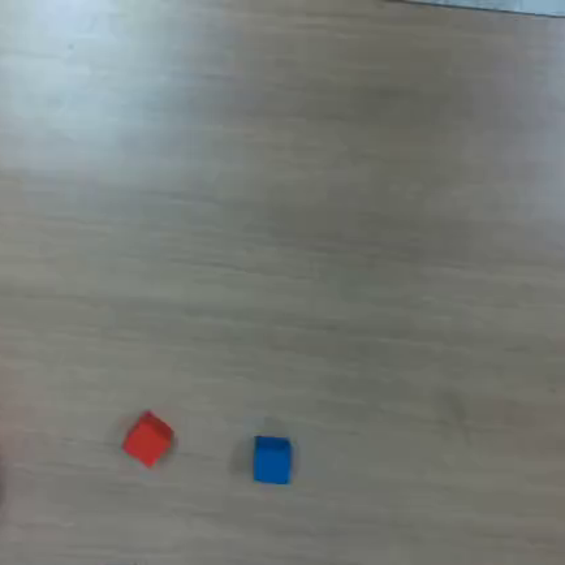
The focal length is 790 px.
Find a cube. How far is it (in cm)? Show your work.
Pixel: (147, 441)
Edges: (135, 457), (162, 422)
Apparent span = sqrt((162 - 135)^2 + (457 - 422)^2) = 44 px
True span: about 3.1 cm
Distance = focal length * true span / apparent span = 790 * 3.1 / 44 = 55.7 cm
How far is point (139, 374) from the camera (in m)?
0.579
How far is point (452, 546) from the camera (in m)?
0.599
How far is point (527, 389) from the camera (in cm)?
56.9
